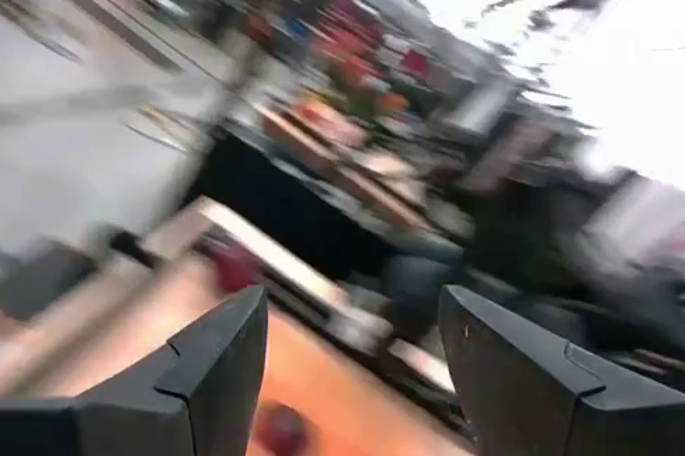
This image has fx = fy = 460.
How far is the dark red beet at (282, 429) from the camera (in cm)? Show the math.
Real size ≈ 4.8 cm
Edge pixels: (272, 451), (293, 409)
Apparent size = sqrt((293 - 272)^2 + (451 - 409)^2) = 47 px
Distance = focal length * real size / apparent size = 460 * 4.8 / 47 = 47.0 cm
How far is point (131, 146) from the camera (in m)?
2.685
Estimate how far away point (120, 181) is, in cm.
234.8
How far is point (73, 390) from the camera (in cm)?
43.8
